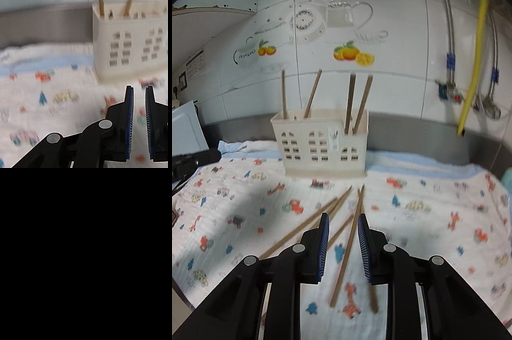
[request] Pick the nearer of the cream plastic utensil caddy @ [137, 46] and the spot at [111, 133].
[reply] the spot at [111, 133]
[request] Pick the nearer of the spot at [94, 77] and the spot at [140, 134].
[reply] the spot at [140, 134]
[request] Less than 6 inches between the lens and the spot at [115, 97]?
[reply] no
